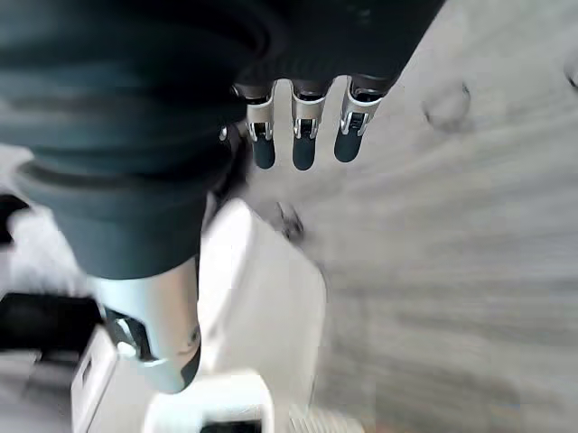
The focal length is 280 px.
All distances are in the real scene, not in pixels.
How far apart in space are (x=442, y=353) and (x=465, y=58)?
0.977m

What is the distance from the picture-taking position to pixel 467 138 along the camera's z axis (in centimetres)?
84.3

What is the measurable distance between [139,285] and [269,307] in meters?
0.822

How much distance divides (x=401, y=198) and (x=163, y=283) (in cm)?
97.6

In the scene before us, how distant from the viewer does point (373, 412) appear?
70.9cm

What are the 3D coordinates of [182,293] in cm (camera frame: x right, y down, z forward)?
(-2.4, 1.7, 7.3)

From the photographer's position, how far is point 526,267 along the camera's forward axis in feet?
1.985

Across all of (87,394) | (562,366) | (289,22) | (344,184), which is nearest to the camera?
(289,22)

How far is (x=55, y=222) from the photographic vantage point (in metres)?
0.061

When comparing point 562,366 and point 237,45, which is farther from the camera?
point 562,366

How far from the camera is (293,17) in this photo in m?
0.064

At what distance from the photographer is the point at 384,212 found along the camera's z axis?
0.959 meters

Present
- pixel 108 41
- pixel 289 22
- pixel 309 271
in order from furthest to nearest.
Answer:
pixel 309 271 → pixel 289 22 → pixel 108 41

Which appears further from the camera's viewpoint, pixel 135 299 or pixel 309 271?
pixel 309 271

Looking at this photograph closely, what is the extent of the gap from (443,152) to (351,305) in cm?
55.2

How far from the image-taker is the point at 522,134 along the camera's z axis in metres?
0.725

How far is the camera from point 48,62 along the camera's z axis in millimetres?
43

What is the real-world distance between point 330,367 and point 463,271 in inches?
18.20

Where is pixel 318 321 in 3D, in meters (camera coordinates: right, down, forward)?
(0.146, 0.309, 0.955)

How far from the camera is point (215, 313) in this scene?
30.34 inches

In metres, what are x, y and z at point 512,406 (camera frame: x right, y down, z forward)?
(0.444, 0.331, 0.526)

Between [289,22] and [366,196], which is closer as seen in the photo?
[289,22]

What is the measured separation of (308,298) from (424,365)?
0.381m
